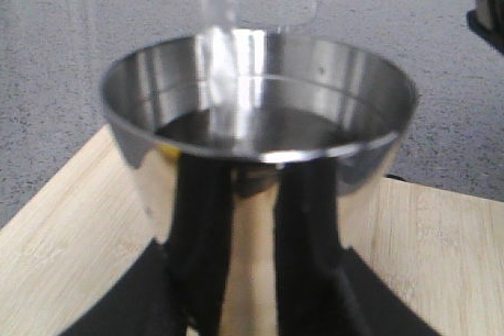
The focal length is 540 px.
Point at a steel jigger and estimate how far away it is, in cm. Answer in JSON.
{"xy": [257, 169], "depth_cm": 6.2}
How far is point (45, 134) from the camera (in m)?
0.371
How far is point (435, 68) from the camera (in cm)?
51.2
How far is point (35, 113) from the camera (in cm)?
39.3
